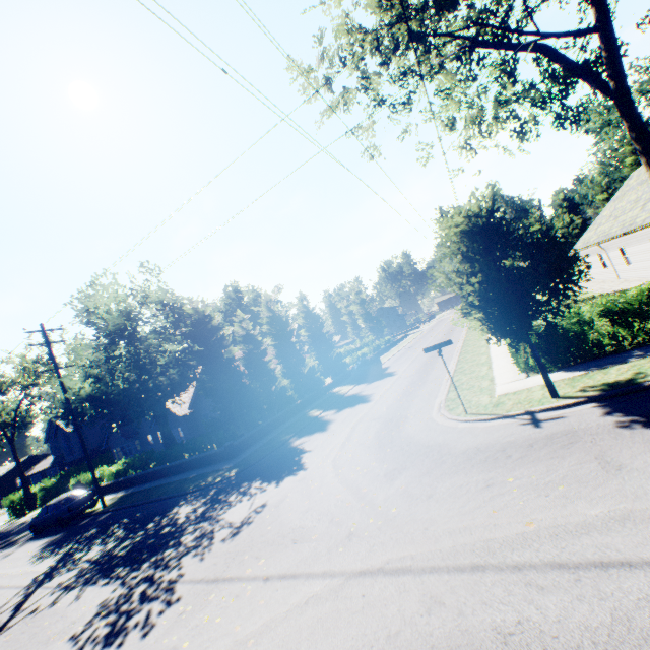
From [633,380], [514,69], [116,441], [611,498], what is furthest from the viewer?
[116,441]

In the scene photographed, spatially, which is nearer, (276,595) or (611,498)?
(611,498)

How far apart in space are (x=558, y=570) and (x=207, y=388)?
21331mm

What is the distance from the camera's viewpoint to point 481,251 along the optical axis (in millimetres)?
9695

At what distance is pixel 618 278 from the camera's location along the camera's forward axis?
86.6 feet

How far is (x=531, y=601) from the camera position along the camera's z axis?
3.99 m

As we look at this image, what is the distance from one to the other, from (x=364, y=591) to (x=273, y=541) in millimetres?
3419

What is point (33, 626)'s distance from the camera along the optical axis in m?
8.62

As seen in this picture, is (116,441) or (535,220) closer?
(116,441)

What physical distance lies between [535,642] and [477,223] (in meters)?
8.57

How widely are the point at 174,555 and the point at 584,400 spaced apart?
1208cm

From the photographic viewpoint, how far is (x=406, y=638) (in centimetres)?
416

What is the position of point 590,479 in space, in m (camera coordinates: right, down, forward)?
(4.60, 2.68, 5.62)

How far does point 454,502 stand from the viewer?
652cm

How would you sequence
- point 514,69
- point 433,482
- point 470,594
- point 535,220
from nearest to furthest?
point 470,594 < point 433,482 < point 514,69 < point 535,220

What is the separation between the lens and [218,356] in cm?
2180

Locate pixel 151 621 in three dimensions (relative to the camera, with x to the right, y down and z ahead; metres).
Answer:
(-3.59, 6.13, 6.73)

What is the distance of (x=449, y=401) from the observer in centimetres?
1273

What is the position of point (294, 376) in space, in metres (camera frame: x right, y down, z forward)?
(-2.81, 4.65, 29.48)

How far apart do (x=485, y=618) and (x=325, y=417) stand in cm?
1609

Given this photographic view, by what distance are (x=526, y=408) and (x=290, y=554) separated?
24.0 ft

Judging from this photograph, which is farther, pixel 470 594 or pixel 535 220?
pixel 535 220

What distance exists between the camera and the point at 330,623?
192 inches
